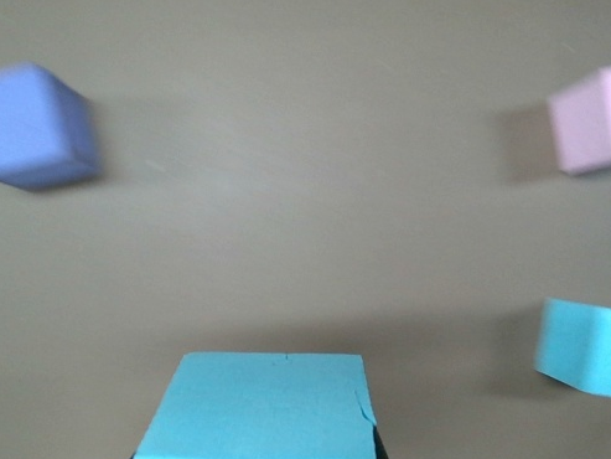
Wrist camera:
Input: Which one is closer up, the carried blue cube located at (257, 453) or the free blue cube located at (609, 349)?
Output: The carried blue cube
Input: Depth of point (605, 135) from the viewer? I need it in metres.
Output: 0.342 metres
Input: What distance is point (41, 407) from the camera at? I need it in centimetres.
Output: 35.4 centimetres
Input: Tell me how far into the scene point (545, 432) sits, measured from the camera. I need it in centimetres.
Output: 38.5 centimetres
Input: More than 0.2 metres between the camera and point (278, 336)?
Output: Yes
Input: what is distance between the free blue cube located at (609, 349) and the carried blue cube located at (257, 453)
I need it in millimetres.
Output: 310 millimetres
